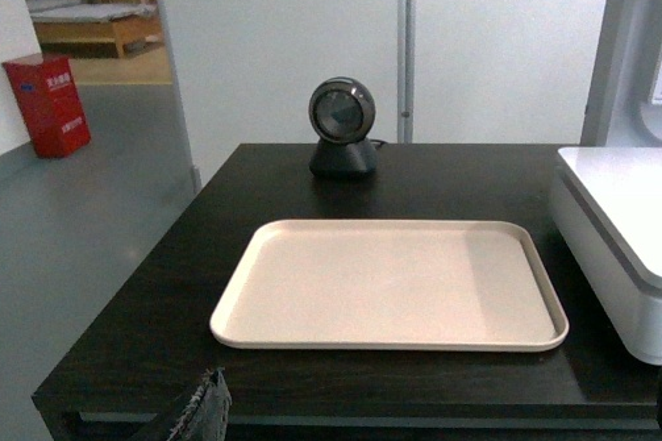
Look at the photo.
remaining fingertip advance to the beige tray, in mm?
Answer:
Approx. 356 millimeters.
